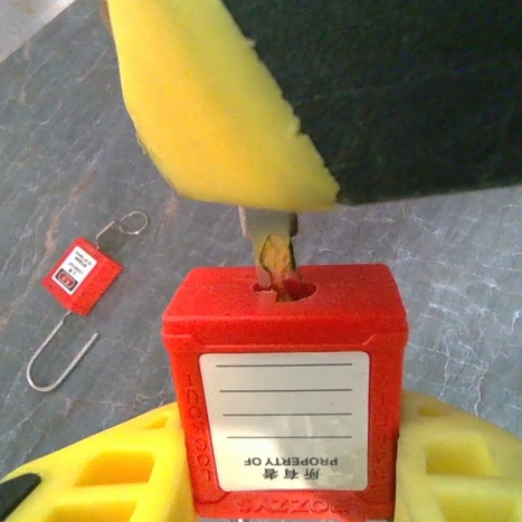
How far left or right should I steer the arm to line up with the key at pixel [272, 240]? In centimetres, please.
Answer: 0.4 cm left.
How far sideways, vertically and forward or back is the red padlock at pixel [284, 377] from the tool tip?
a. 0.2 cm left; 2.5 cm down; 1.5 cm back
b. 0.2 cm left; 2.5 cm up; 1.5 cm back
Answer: b
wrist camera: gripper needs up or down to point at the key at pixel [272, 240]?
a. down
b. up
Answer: b
